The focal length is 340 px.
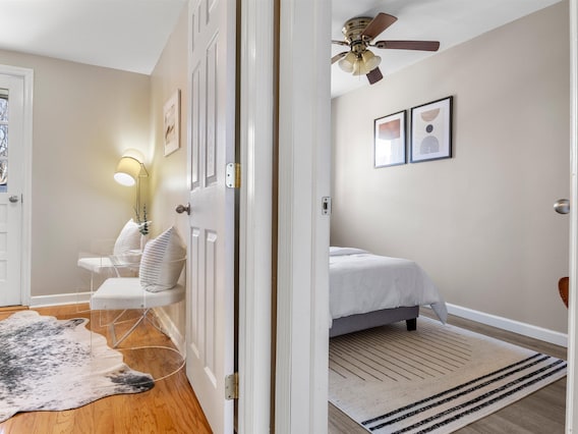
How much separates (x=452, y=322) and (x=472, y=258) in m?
0.61

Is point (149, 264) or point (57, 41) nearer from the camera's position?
point (149, 264)

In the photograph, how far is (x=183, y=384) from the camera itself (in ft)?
6.25

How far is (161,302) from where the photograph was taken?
2069 mm

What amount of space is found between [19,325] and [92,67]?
8.46ft

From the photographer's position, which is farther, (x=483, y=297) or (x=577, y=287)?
(x=483, y=297)

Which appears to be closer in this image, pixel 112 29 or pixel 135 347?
pixel 135 347

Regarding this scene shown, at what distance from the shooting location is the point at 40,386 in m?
1.81

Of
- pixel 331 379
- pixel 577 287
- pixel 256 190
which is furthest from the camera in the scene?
pixel 331 379

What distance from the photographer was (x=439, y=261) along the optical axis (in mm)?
3491

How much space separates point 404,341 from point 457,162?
5.78ft

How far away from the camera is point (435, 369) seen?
2.21 meters

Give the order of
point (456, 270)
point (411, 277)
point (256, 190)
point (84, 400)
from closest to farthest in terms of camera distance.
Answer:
point (256, 190)
point (84, 400)
point (411, 277)
point (456, 270)

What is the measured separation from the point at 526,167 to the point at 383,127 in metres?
1.61

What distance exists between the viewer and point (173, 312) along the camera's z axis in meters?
2.56

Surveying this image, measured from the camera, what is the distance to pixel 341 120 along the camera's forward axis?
4.70 metres

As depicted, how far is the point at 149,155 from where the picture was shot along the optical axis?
3712mm

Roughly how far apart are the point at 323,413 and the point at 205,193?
1020 mm

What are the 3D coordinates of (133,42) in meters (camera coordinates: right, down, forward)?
(-1.40, -1.57, 3.05)

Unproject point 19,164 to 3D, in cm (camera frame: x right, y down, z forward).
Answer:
(-265, -51, 328)

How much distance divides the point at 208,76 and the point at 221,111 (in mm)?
348

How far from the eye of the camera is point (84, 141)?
353 cm

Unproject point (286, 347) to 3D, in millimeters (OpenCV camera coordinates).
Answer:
(-10, 445, 1170)
